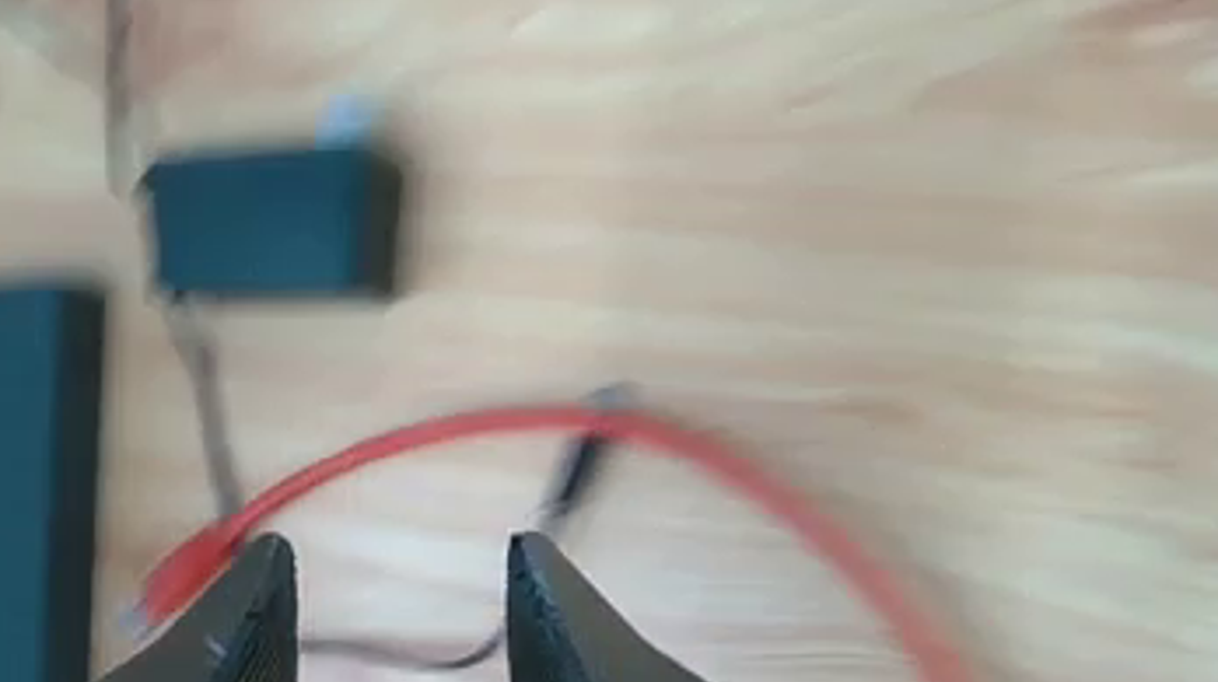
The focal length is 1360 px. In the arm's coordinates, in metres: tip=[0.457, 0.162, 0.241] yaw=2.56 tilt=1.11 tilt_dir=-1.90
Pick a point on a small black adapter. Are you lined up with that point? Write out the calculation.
Small black adapter: pixel (274, 218)
Going straight down, the gripper lands at: (797, 624)
Gap right in the picture ≈ -0.133 m
Gap up in the picture ≈ 0.115 m
Picture right, in the arm's axes = (cos(yaw), sin(yaw)) = (cos(2.56), sin(2.56)) = (-0.836, 0.549)
Picture up, in the arm's axes = (-sin(yaw), cos(yaw)) = (-0.549, -0.836)
Move = gap right × picture right + gap up × picture up = -0.133 × (-0.836, 0.549) + 0.115 × (-0.549, -0.836) = (0.048, -0.169) m
New position = tip + move = (0.457, 0.162) + (0.048, -0.169) = (0.505, -0.007) m
Distance to move = √(0.048² + (-0.169)²) = 0.176 m
Lined up (within 0.02 m)? 0.176 ≥ 0.02, so no
